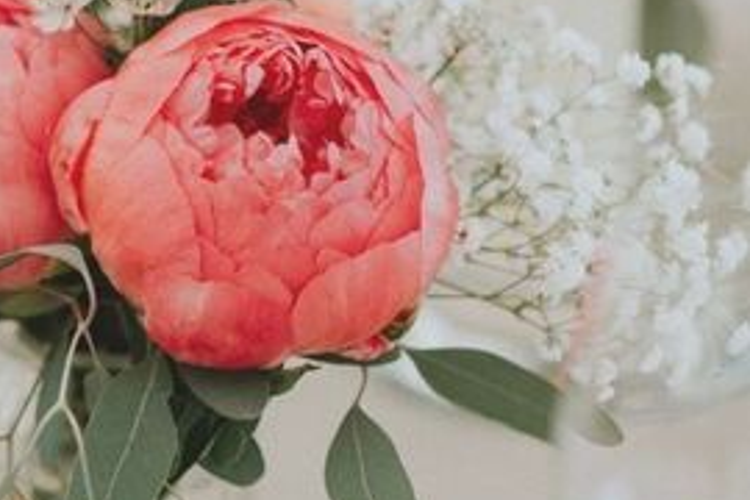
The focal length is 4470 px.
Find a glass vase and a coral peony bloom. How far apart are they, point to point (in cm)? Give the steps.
Glass vase: at (43, 476), depth ≈ 104.9 cm
Coral peony bloom: at (262, 184), depth ≈ 94.1 cm
Offset across the image ≈ 8.3 cm
Depth offset = 104.9 - 94.1 = 10.8 cm
Straight-line distance = √(offset across the image² + depth offset²) = √(8.3² + 10.8²) = 13.6 cm
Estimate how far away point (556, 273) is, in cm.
99.6
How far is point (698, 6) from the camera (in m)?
1.222
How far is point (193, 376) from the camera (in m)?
0.973
